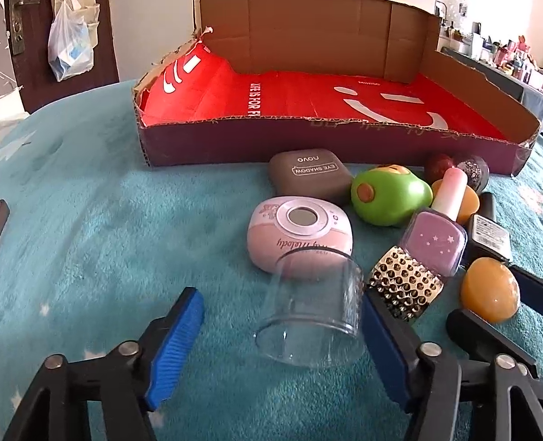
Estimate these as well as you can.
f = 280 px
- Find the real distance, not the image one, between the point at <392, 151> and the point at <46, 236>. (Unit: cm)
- 26.0 cm
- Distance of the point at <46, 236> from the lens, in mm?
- 147 mm
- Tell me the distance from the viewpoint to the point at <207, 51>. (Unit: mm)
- 341 mm
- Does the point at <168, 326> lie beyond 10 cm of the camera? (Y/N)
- N
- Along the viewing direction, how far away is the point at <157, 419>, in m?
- 0.081 m
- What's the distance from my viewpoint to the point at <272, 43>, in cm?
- 34.9 cm
